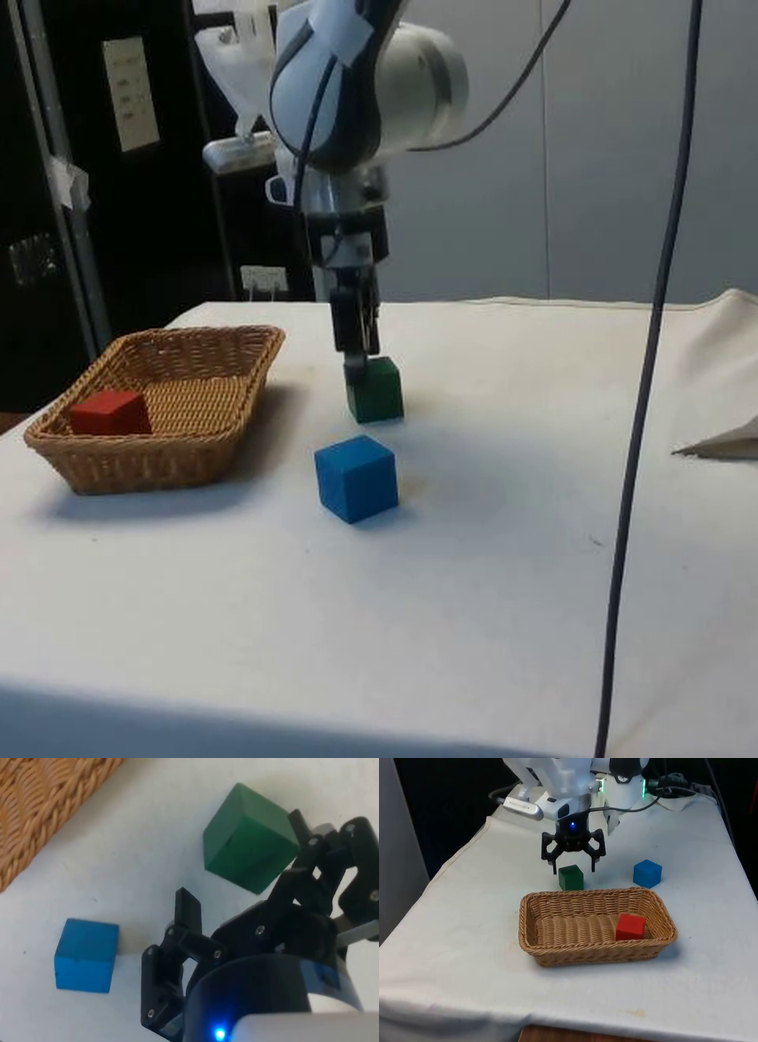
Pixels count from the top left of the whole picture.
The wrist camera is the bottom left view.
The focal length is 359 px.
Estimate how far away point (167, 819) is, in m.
0.28
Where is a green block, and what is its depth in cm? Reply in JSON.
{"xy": [249, 847], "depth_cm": 23.9}
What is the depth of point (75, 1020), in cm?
47.9
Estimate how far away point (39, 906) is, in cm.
34.0
